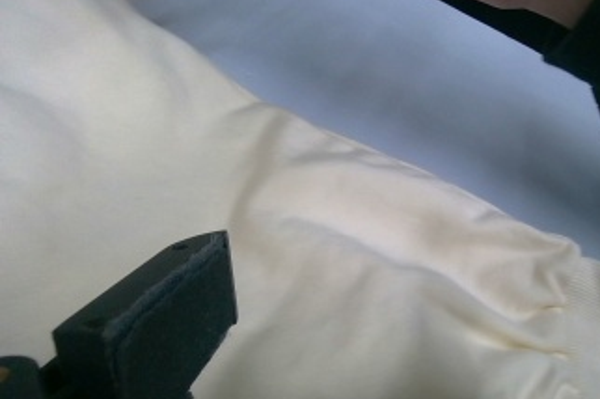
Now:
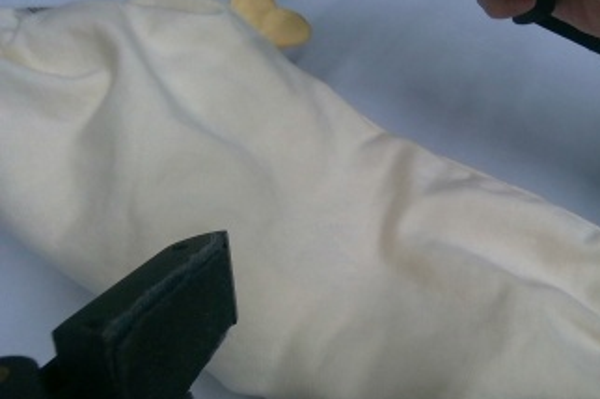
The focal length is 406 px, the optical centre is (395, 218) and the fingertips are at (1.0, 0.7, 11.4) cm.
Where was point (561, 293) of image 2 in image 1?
[444, 280]
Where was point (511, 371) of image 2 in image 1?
[356, 371]
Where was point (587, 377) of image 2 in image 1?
[456, 375]
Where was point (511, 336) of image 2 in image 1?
[364, 328]
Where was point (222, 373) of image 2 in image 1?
out of view
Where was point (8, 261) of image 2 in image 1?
out of view
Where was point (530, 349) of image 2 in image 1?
[385, 343]
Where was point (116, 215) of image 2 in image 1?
out of view
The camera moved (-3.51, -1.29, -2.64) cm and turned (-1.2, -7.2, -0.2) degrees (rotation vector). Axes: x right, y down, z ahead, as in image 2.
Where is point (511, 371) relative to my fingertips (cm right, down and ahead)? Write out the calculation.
Same point in image 1: (356, 371)
Lens distortion: small
Without the rotation = (356, 371) rotated by (1.2, 7.2, 0.2) degrees = (407, 361)
Shift in x = 407 - 511 = -104 px
Pixels from centre = 407 - 395 = 12 px
Depth = (focal length * move right - pixels from centre * move ahead) / shift = (406 * (-3.51) - 12 * (-2.64)) / (-104) = (-1425.06 - (-31.68)) / (-104) = -1393.38 / (-104) = 13.4 cm
Right of the camera = (x - centre x) * depth / focal length = (511 - 395) * 13.4 / 406 = 3.8 cm
Down from the camera = (y - centre y) * depth / focal length = (371 - 218) * 13.4 / 406 = 5.0 cm
Offset = (right, down, depth) - fingertips = (3.8, 5.0, 13.4) - (1.0, 0.7, 11.4) = (2.8, 4.3, 2.0) cm
Between the fingers? no
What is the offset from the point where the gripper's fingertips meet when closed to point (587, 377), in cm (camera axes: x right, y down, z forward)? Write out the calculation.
Same point in image 1: (456, 375)
Lens distortion: small
Without the rotation = (456, 375) rotated by (1.2, 7.2, 0.2) degrees = (508, 370)
Shift in x = 508 - 587 = -79 px
Pixels from centre = 508 - 395 = 113 px
Depth = (focal length * move right - pixels from centre * move ahead) / shift = (406 * (-3.51) - 113 * (-2.64)) / (-79) = (-1425.06 - (-298.32)) / (-79) = -1126.74 / (-79) = 14.3 cm
Right of the camera ≈ 6.9 cm
Down from the camera ≈ 5.7 cm
Offset = (right, down, depth) - fingertips = (6.9, 5.7, 14.3) - (1.0, 0.7, 11.4) = (5.9, 5.0, 2.9) cm
Between the fingers? no
